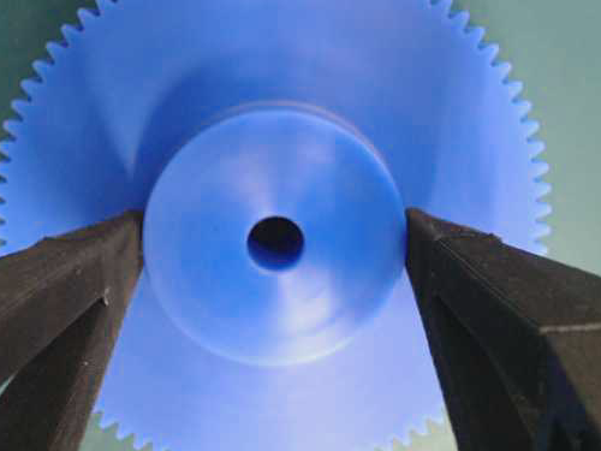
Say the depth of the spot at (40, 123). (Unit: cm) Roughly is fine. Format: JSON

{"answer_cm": 16}

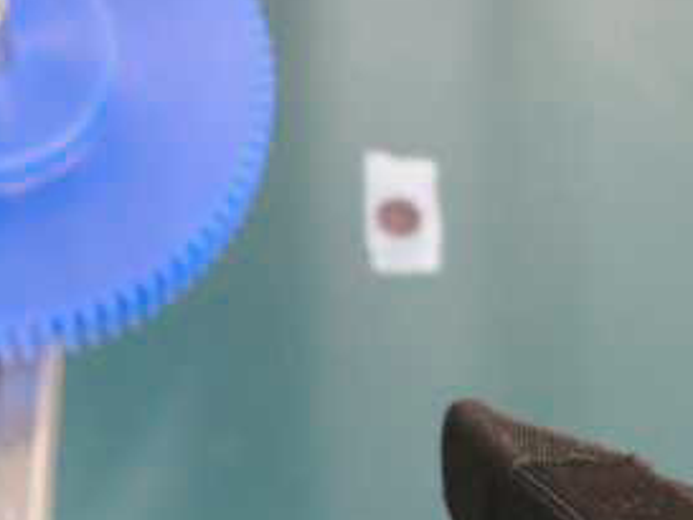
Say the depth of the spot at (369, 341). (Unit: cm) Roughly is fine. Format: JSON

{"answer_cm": 38}

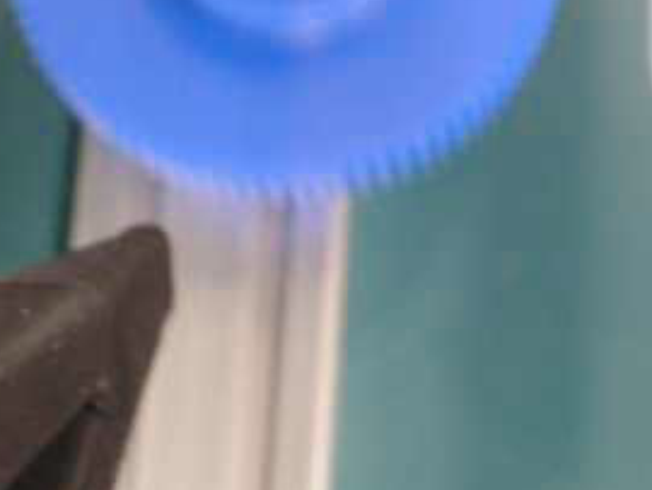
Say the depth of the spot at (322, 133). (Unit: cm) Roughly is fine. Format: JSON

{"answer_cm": 33}

